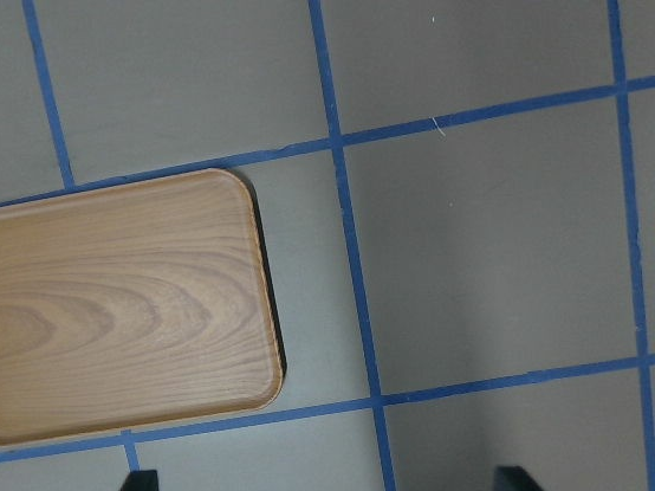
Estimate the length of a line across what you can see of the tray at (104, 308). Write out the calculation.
Physical size ~ 22.3 cm
Edge pixels: (82, 193), (124, 427)
Apparent size = sqrt((124 - 82)**2 + (427 - 193)**2) = 238 px
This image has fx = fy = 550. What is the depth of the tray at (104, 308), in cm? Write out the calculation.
Distance = focal length * physical size / apparent size = 550 * 22.3 / 238 = 51.5 cm
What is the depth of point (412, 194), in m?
0.479
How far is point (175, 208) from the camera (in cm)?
49.0
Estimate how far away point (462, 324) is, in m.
0.494
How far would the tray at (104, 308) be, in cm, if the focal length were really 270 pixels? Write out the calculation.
Distance = focal length * physical size / apparent size = 270 * 22.3 / 238 = 25.3 cm
